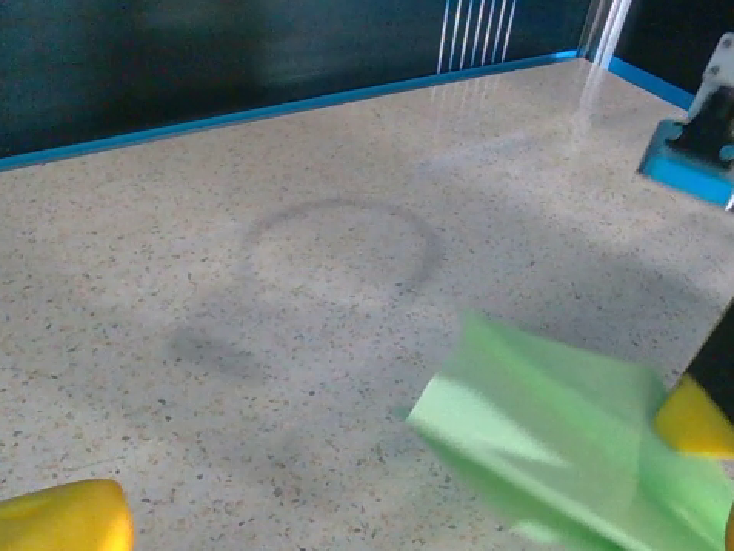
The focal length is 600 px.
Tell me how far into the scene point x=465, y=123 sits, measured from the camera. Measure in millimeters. 617
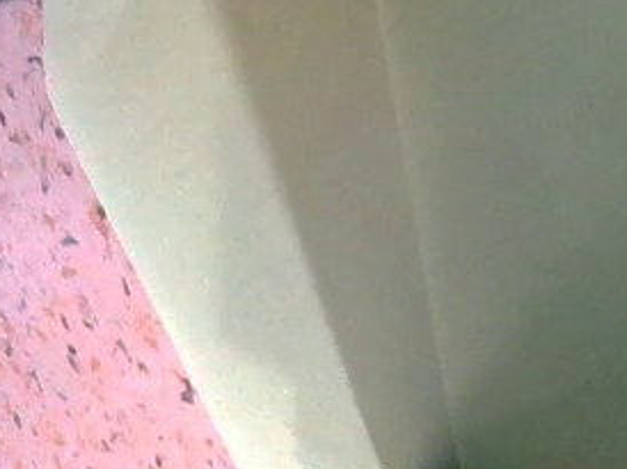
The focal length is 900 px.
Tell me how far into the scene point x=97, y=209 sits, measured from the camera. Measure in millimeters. 121
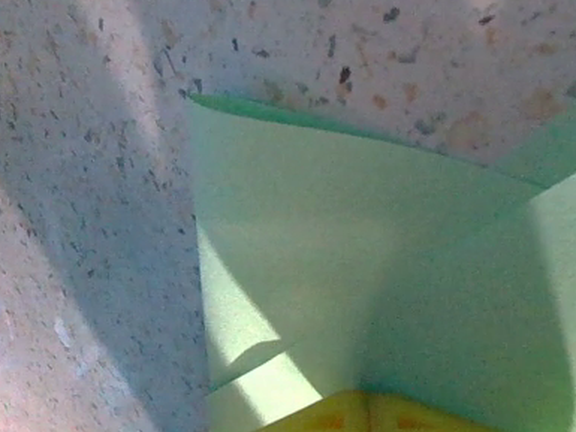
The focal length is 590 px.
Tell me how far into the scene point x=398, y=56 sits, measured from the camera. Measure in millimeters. 68
